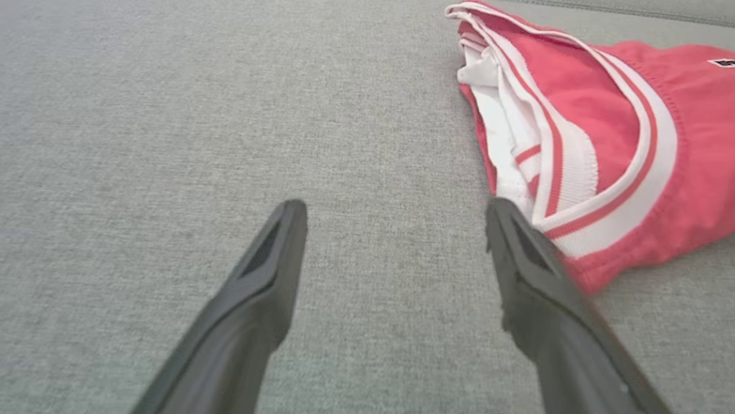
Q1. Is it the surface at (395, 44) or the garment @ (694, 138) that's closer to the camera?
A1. Going with the garment @ (694, 138).

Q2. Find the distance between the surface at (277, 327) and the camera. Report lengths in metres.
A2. About 0.087 m from the camera.

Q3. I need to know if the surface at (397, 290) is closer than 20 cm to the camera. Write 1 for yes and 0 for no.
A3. 1

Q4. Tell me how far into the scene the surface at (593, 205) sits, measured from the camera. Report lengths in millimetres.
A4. That's 162 mm.

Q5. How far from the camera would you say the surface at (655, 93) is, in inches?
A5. About 7.9 in.

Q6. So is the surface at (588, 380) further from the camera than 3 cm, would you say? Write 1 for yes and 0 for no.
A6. 1

